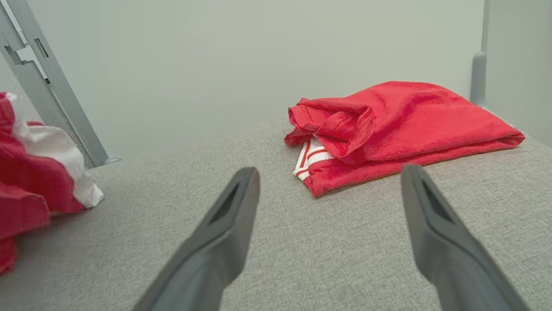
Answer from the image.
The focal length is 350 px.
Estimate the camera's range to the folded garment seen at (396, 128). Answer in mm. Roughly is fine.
331 mm
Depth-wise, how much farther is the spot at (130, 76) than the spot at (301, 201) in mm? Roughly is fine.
423 mm
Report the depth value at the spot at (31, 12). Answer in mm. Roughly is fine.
646 mm
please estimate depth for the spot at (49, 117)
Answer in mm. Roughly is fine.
727 mm
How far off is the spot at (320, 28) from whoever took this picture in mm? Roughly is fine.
760 mm
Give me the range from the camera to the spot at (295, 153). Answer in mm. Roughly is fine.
376 mm
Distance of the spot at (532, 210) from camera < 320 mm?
yep
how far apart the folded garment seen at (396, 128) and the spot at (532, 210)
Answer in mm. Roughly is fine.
133 mm
